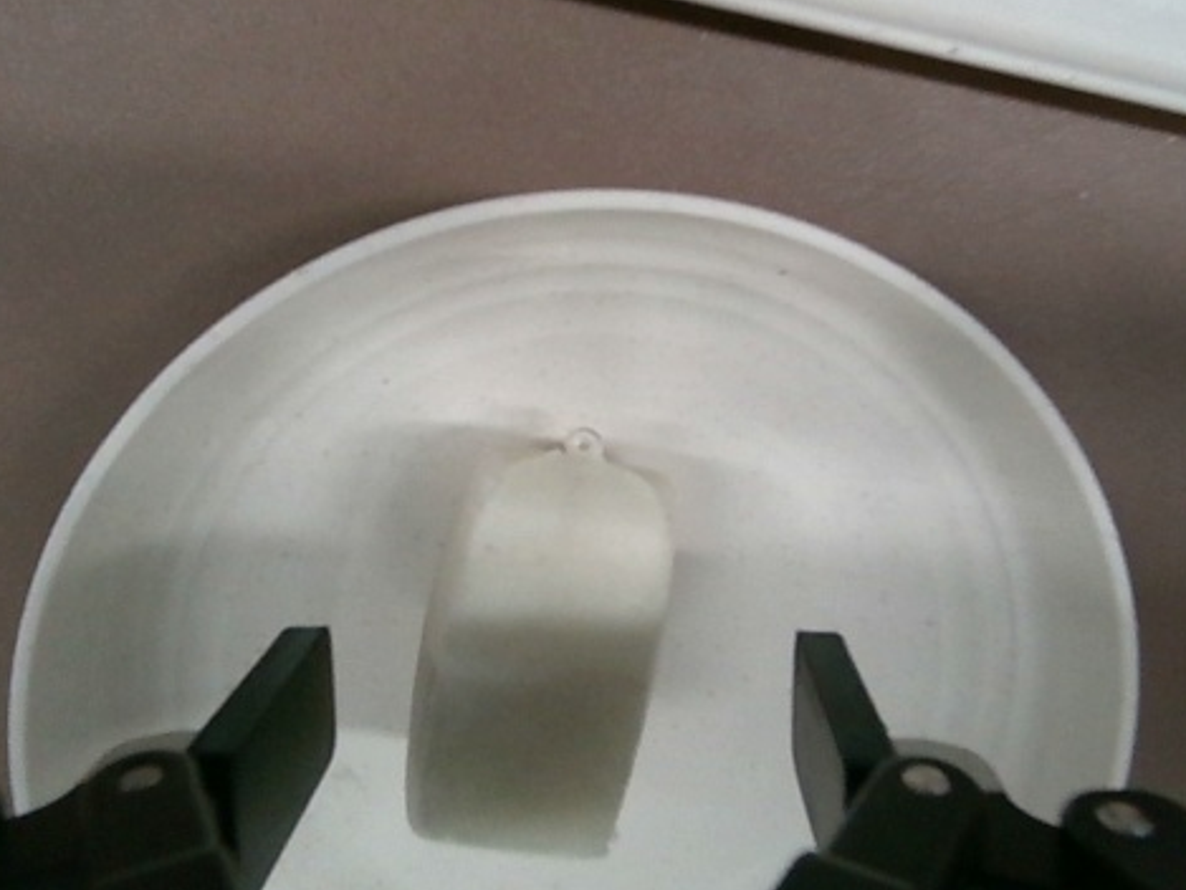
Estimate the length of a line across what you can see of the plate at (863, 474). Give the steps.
True size ≈ 18.3 cm
Edges: (41, 561), (1121, 561)
Size in the image = 1121 - 41 = 1080 px
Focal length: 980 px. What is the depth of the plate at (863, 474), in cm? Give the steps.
Distance = focal length × true size / size in the image = 980 × 18.3 / 1080 = 16.6 cm
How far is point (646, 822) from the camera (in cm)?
19.6
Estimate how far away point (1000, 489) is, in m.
0.179
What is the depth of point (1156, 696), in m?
0.206
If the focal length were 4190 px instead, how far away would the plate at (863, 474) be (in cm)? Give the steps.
Distance = focal length × true size / size in the image = 4190 × 18.3 / 1080 = 71.0 cm
